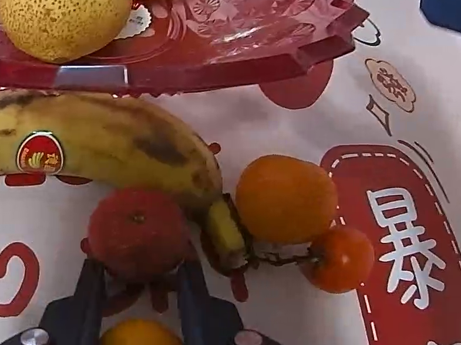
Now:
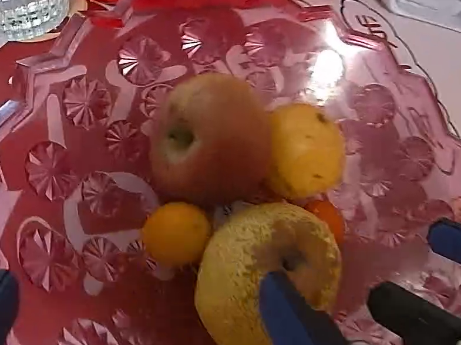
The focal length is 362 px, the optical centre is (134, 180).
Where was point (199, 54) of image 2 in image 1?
out of view
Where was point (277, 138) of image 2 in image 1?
out of view
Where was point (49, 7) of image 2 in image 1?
out of view
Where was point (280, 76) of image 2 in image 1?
out of view
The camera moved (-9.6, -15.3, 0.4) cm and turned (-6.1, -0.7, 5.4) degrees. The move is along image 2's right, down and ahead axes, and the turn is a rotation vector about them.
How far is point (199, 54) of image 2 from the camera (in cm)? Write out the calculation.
In image 1: out of view, so can't triangulate
Estimated depth ≈ 21.1 cm
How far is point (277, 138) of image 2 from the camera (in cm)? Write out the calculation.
In image 1: out of view, so can't triangulate
Estimated depth ≈ 17.3 cm
